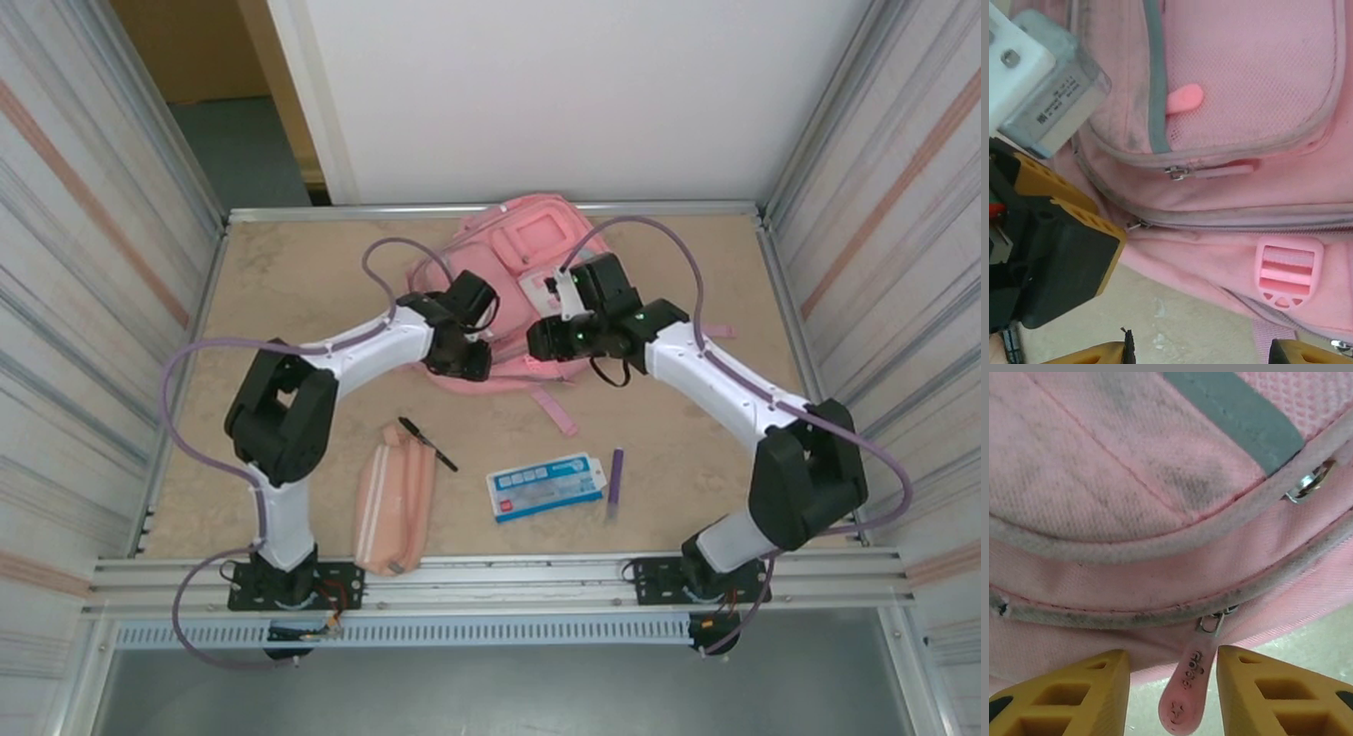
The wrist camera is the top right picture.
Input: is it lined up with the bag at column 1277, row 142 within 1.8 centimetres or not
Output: no
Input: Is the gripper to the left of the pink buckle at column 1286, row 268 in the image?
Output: yes
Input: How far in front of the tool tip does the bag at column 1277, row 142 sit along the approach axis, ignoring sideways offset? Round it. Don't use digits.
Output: eleven centimetres
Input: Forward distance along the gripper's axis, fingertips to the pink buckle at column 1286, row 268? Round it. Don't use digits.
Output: nine centimetres
